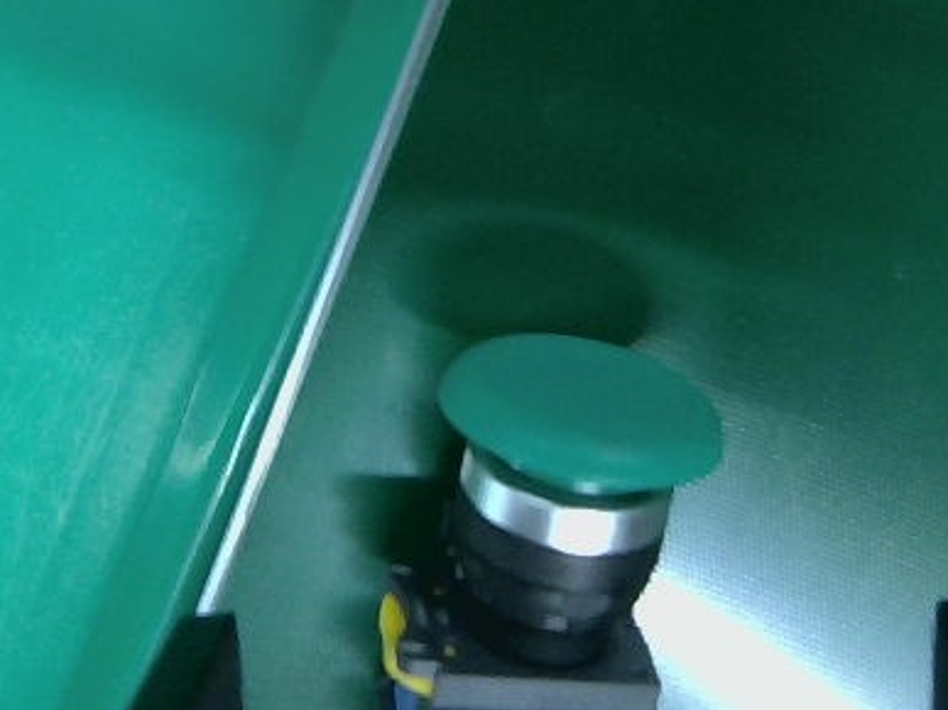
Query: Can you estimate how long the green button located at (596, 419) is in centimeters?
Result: ~3.9 centimetres
